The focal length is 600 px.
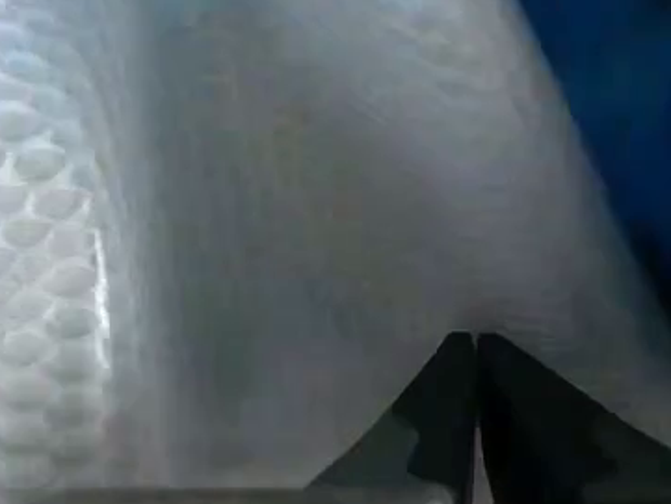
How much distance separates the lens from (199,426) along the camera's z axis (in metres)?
0.097

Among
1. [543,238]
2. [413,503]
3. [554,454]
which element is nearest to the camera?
[413,503]

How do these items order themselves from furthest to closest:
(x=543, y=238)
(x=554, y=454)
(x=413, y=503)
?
(x=543, y=238)
(x=554, y=454)
(x=413, y=503)

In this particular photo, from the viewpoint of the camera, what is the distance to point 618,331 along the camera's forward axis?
0.095 meters

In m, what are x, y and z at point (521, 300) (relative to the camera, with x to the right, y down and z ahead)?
(0.031, 0.008, 0.097)

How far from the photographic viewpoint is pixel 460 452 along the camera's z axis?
2.52 inches

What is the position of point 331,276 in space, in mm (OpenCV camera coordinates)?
(0, 4, 100)

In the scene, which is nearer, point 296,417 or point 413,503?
point 413,503

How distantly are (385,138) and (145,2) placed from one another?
4.6cm

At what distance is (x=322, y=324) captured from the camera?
0.101 metres

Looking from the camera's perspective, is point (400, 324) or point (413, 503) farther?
point (400, 324)

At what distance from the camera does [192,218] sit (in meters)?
0.101

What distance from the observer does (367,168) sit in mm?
98

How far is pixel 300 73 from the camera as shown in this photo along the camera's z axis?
0.100 metres

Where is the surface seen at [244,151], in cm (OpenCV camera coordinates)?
(-1.4, -1.6, 10.1)

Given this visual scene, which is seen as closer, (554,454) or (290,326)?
(554,454)

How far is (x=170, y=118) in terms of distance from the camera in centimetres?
10.3

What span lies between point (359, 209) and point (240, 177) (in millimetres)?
20

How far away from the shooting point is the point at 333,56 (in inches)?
3.89

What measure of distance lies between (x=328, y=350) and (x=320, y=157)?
0.104 ft

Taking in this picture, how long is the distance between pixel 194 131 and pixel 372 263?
0.036 meters
